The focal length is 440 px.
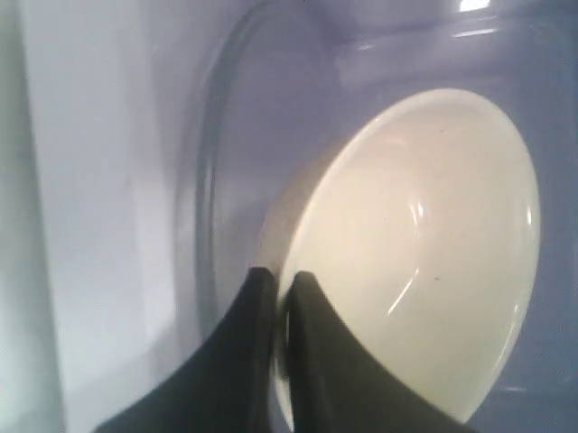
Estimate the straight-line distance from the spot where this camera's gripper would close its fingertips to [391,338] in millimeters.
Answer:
81

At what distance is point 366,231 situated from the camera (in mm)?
181

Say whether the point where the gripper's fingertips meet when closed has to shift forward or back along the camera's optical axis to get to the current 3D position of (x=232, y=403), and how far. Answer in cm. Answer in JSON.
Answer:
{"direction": "back", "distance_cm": 5.6}

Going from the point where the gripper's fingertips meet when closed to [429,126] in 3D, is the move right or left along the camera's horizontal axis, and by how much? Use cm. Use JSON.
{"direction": "right", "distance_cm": 4.9}

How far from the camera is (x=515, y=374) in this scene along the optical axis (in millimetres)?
338

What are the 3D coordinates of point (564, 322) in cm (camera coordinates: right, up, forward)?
(19.8, -8.9, 32.3)

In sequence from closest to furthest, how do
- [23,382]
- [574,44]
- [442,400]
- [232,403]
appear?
[232,403] < [23,382] < [442,400] < [574,44]

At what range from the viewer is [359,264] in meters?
0.18

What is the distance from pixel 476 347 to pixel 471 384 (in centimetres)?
1.5

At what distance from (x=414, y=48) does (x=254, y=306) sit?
0.978 ft

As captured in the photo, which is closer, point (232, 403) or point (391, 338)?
point (232, 403)

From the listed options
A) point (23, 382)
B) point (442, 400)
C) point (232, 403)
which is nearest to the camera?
point (232, 403)

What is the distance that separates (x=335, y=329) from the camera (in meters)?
0.09

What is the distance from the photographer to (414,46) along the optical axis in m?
0.34

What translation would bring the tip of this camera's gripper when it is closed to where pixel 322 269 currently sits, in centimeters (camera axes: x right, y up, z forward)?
(1.2, 0.7, 4.7)

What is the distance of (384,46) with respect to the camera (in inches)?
13.45

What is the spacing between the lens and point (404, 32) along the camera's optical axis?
13.14 inches

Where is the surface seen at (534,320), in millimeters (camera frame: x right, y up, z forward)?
(182, -91, 332)

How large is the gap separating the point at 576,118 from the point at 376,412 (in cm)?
31.6

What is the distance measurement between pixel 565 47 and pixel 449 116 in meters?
0.21

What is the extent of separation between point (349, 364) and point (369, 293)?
0.11m

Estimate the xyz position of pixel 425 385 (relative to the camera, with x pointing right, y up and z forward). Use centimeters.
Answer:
(5.4, -7.3, 17.5)

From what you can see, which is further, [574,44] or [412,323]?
[574,44]

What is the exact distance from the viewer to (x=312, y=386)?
0.246 feet

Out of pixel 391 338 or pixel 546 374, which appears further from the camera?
pixel 546 374

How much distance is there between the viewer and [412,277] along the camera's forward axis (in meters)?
0.20

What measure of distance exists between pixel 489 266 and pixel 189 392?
0.16 m
